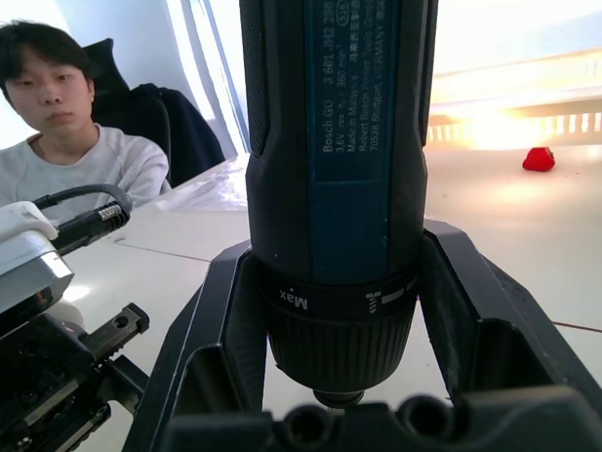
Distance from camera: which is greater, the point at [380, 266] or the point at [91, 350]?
point at [91, 350]
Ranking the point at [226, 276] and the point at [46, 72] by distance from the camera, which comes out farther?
point at [46, 72]
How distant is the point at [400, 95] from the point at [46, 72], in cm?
96.0
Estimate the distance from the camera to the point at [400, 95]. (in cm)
6.2
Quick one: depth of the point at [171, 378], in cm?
5.9
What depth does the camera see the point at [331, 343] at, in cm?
8.1
